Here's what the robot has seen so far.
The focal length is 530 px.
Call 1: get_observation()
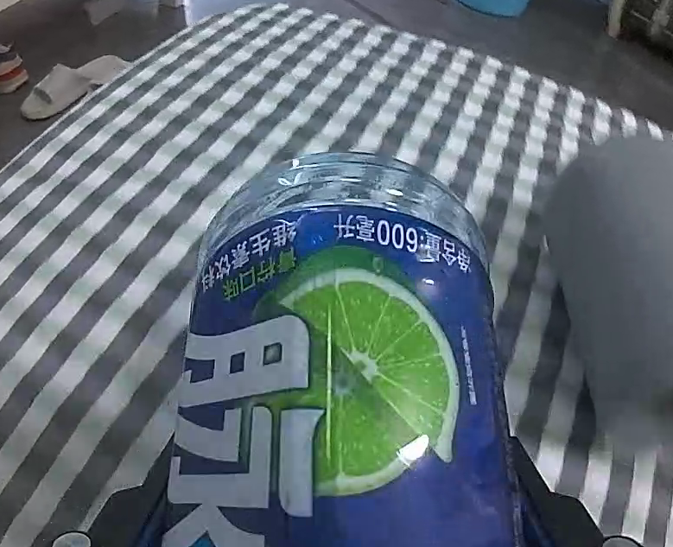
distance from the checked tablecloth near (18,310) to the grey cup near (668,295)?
Best guess: 0.211 meters.
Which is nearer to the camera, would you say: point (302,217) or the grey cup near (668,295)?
That's point (302,217).
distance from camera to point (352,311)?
0.086 meters from the camera.
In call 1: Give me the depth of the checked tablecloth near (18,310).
Depth: 0.169 meters.
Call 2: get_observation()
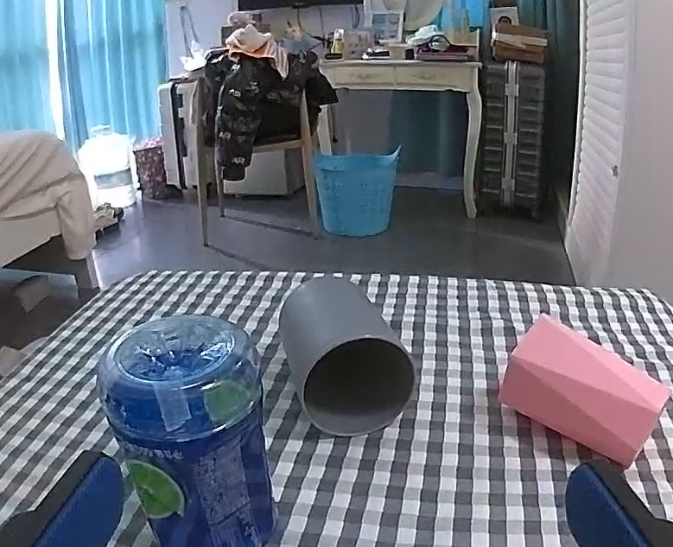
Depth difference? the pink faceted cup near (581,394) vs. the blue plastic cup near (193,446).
About 0.082 meters.
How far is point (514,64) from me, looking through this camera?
Its depth is about 2.087 meters.
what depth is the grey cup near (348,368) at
Depth: 0.368 meters.
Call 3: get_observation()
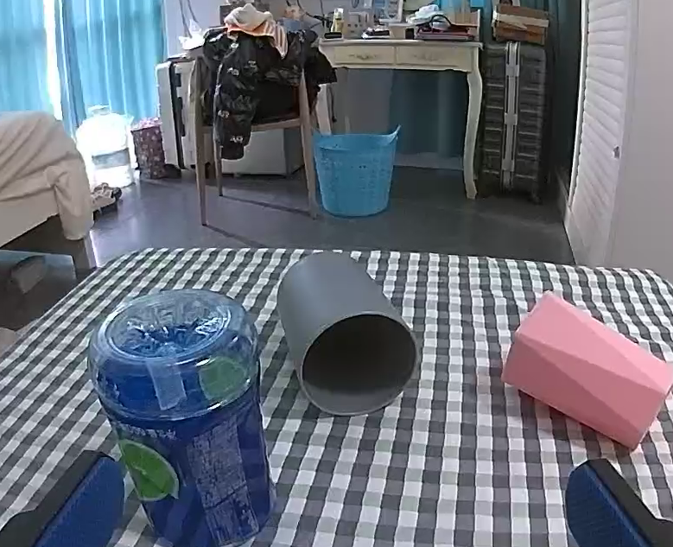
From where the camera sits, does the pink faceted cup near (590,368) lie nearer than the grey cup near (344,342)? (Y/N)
Y
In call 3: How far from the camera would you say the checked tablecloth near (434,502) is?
Looks like 0.248 meters.
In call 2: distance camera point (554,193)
2.345 meters, roughly.
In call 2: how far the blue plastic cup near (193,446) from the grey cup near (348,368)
Roughly 0.186 meters.
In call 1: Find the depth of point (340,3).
Approximately 1.593 meters.
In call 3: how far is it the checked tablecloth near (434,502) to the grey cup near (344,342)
It's about 0.144 meters.
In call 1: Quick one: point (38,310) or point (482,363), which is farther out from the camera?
Point (38,310), by depth.
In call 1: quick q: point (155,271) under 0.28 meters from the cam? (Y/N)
Y
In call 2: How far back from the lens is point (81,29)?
Close to 3.203 meters.
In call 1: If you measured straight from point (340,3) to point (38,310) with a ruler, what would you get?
I get 1.689 meters.
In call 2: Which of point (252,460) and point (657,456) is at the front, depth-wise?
Point (252,460) sits closer.
